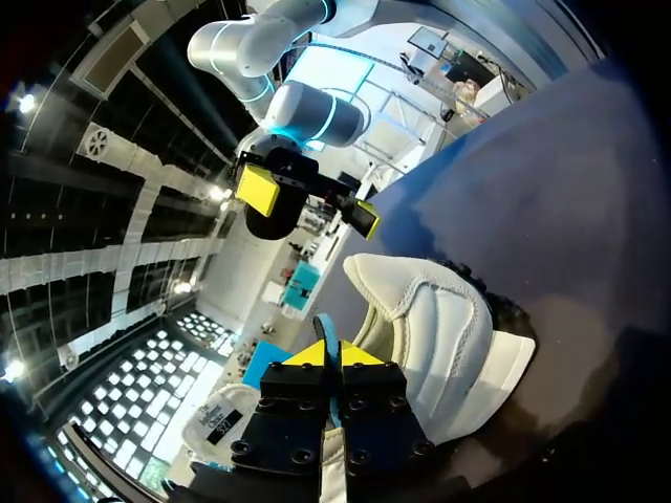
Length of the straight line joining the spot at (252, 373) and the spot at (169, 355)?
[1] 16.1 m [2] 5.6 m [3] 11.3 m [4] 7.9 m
4
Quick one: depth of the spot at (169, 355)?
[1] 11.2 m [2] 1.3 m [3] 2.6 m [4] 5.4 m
4
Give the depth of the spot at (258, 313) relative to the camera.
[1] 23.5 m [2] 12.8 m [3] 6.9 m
3
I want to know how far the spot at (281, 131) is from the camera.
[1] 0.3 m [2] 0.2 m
1
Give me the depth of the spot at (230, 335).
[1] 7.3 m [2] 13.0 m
1
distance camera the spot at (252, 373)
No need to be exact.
0.5 m
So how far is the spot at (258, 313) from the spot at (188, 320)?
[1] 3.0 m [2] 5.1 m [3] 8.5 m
1
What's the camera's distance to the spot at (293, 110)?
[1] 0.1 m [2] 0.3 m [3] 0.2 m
2
